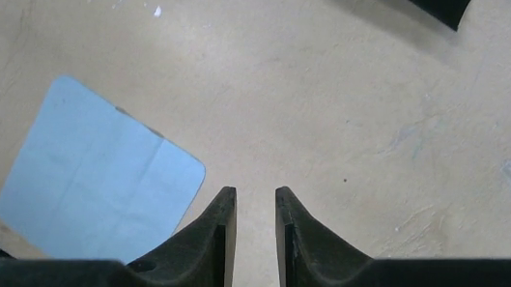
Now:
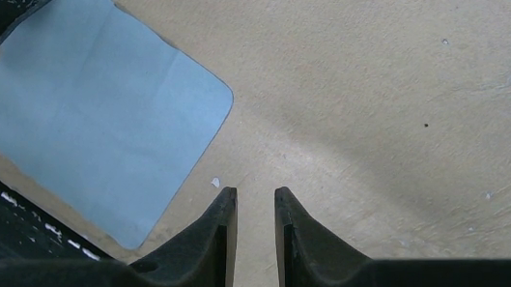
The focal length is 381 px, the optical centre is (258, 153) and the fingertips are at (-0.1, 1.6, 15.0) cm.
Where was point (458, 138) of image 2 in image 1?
[368, 188]
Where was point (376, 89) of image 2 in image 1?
[307, 157]
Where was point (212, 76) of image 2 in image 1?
[189, 156]
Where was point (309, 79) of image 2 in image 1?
[260, 153]
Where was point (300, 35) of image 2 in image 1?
[251, 123]
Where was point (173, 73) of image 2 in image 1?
[159, 155]
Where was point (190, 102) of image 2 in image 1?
[173, 175]
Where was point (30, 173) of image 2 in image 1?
[37, 244]
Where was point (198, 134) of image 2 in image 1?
[180, 200]
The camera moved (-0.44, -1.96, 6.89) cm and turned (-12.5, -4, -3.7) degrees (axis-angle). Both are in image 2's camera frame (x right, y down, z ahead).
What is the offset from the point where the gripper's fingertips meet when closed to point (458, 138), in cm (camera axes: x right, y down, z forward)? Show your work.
In image 1: (368, 188)
Lens distortion: small
Corrected for the turn = (368, 188) rotated by (12.5, 4, 3.7) degrees = (398, 113)
Parallax in x = 398 − 458 = -60 px
Pixels from centre = 398 − 258 = 140 px
Depth = (focal length × move right − pixels from centre × move ahead) ÷ parallax = (381 × (-0.44) − 140 × 6.89) ÷ (-60) = (-167.64 − 964.6) ÷ (-60) = -1132.24 ÷ (-60) = 18.9 cm
Right of the camera = (x − centre x) × depth ÷ focal length = (458 − 258) × 18.9 ÷ 381 = 9.9 cm
Down from the camera = (y − centre y) × depth ÷ focal length = (138 − 153) × 18.9 ÷ 381 = -0.7 cm
Offset = (right, down, depth) − fingertips = (9.9, -0.7, 18.9) − (-0.1, 1.6, 15.0) = (10.0, -2.3, 3.9) cm
Would closing now pinch that exact spot? no
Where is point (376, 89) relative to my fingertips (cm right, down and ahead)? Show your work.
In image 1: (307, 157)
Lens distortion: small
Corrected for the turn = (307, 157) rotated by (12.5, 4, 3.7) degrees = (338, 76)
Parallax in x = 338 − 376 = -38 px
Pixels from centre = 338 − 258 = 80 px
Depth = (focal length × move right − pixels from centre × move ahead) ÷ parallax = (381 × (-0.44) − 80 × 6.89) ÷ (-38) = (-167.64 − 551.2) ÷ (-38) = -718.84 ÷ (-38) = 18.9 cm
Right of the camera = (x − centre x) × depth ÷ focal length = (376 − 258) × 18.9 ÷ 381 = 5.9 cm
Down from the camera = (y − centre y) × depth ÷ focal length = (89 − 153) × 18.9 ÷ 381 = -3.2 cm
Offset = (right, down, depth) − fingertips = (5.9, -3.2, 18.9) − (-0.1, 1.6, 15.0) = (6.0, -4.8, 3.9) cm
Would closing now pinch that exact spot? no
